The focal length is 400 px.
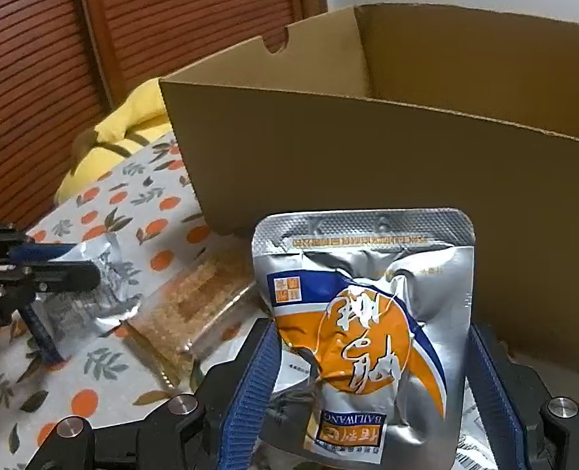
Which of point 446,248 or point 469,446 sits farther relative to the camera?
point 469,446

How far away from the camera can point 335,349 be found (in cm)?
10.7

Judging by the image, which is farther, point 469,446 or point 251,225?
point 251,225

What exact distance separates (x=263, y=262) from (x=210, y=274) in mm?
131

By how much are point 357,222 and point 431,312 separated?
1.35 inches

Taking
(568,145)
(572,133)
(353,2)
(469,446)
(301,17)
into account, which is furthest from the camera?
(353,2)

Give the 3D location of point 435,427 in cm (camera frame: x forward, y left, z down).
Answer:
(10.2, -4.0, 5.7)

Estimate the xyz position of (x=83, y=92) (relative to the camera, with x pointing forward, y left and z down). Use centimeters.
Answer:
(79.3, 48.1, -30.8)

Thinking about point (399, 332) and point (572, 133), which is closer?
point (399, 332)

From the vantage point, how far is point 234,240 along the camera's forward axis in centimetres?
26.4

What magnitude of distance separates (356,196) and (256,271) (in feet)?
0.253

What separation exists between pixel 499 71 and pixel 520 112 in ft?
0.139

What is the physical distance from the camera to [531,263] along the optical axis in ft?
0.454

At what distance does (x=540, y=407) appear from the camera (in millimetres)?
67

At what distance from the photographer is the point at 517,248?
139 millimetres

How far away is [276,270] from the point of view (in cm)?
11.9

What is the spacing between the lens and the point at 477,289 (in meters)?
0.167

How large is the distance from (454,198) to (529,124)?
0.771 ft

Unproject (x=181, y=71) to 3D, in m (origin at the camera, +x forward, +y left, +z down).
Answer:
(0.246, 0.075, -0.105)

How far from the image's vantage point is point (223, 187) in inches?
10.13

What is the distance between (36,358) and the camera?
241 mm

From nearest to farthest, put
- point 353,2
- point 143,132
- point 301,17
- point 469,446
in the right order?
point 469,446
point 143,132
point 301,17
point 353,2

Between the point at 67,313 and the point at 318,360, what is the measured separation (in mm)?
193
